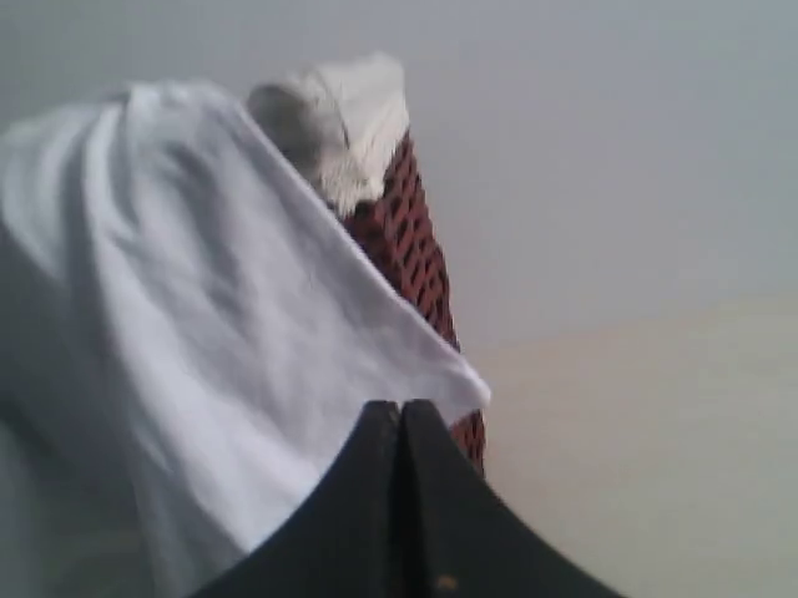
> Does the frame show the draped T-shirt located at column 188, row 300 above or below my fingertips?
above
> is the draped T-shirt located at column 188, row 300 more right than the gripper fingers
no
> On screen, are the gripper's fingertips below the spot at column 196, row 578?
no
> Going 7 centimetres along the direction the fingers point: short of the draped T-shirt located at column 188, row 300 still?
yes
